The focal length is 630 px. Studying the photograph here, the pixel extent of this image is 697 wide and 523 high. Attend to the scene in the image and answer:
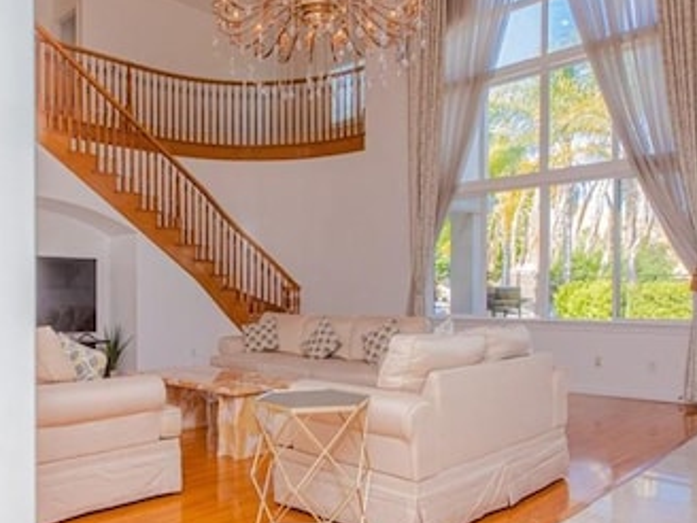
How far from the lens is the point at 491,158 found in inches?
317

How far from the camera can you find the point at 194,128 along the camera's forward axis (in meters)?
8.59

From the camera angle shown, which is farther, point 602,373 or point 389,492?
point 602,373

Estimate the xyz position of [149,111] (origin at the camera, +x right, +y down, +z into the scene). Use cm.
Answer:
(-264, -196, 812)

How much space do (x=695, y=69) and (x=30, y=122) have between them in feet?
20.2

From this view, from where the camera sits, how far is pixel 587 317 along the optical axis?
7.29m

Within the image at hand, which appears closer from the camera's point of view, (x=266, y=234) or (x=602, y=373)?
(x=602, y=373)

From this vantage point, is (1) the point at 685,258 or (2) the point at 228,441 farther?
(1) the point at 685,258

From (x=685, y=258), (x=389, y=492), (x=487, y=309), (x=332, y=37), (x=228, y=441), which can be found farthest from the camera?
(x=487, y=309)

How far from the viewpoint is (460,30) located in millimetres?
8031

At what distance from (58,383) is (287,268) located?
6.26 meters

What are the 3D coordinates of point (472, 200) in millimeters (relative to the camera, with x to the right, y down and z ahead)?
(1490, -727, 8195)

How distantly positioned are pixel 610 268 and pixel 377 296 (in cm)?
283

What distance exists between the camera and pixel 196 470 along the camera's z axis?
3807mm

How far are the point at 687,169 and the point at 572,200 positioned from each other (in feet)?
4.05

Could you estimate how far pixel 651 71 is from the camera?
264 inches

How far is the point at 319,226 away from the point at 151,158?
2.87 m

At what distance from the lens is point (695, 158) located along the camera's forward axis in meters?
6.40

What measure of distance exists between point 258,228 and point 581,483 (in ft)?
19.6

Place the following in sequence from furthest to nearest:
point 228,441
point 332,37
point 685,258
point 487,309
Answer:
point 487,309, point 685,258, point 332,37, point 228,441

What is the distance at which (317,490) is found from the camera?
2993 millimetres

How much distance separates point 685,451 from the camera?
460cm

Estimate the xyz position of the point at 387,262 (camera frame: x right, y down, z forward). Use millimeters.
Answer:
(473, 37, 8539)
